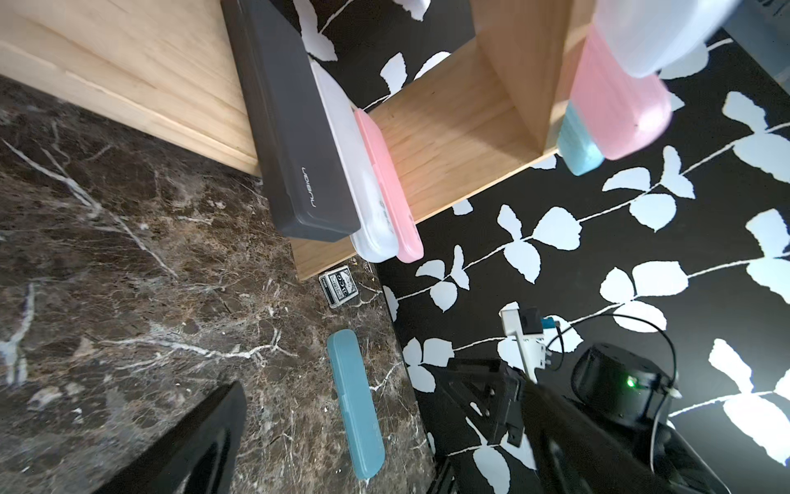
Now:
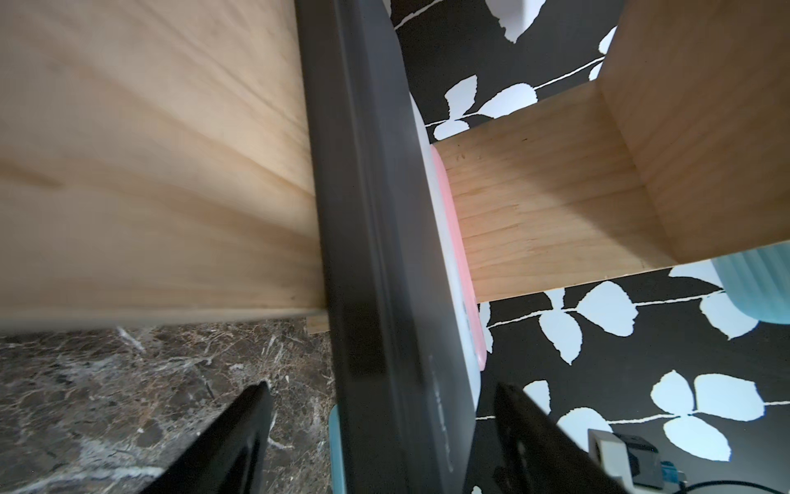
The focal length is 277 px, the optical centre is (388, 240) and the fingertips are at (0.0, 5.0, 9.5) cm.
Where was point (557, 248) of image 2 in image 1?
[464, 166]
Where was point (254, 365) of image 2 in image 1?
[257, 296]
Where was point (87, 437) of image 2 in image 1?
[152, 321]
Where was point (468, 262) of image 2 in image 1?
[406, 193]
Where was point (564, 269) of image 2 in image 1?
[470, 179]
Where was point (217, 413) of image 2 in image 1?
[234, 323]
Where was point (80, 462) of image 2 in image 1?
[151, 334]
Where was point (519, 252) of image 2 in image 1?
[439, 176]
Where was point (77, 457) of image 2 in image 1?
[149, 331]
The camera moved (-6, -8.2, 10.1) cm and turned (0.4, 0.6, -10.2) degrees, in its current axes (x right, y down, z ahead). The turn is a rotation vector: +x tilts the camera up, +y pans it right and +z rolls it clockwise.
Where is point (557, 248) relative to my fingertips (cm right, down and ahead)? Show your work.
Same point in image 1: (464, 166)
Lens distortion: small
With the camera's turn undone = (464, 166) rotated by (-0.4, -0.6, 10.2) degrees = (472, 183)
Parallax in x = 472 - 557 = -85 px
Pixels from centre = 472 - 388 = 84 px
Depth = (focal length * move right - pixels from centre * move ahead) / parallax = (277 * (-6) - 84 * 10.1) / (-85) = (-1662 - 848.4) / (-85) = -2510.4 / (-85) = 29.5 cm
Right of the camera = (x - centre x) * depth / focal length = (557 - 388) * 29.5 / 277 = 18.0 cm
Down from the camera = (y - centre y) * depth / focal length = (248 - 240) * 29.5 / 277 = 0.9 cm
From the fingertips = (right, down, depth) - fingertips = (18.0, 0.9, 29.5) - (0.0, 5.0, 9.5) = (18.0, -4.1, 20.0) cm
If I closed now, would that point be between the fingertips? no
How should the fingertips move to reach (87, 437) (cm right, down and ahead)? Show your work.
Same point in image 1: (152, 321)
Lens distortion: small
With the camera's turn undone = (152, 321) rotated by (-0.4, -0.6, 10.2) degrees = (136, 280)
Parallax in y = 280 - 437 = -157 px
Pixels from centre = 280 - 240 = 40 px
Depth = (focal length * move down - pixels from centre * move ahead) / parallax = (277 * (-8.2) - 40 * 10.1) / (-157) = (-2271.4 - 404) / (-157) = -2675.4 / (-157) = 17.0 cm
Right of the camera: about -18.5 cm
Down from the camera: about 11.4 cm
From the fingertips = (right, down, depth) - fingertips = (-18.5, 11.4, 17.0) - (0.0, 5.0, 9.5) = (-18.5, 6.4, 7.5) cm
If I closed now, would that point be between the fingertips? no
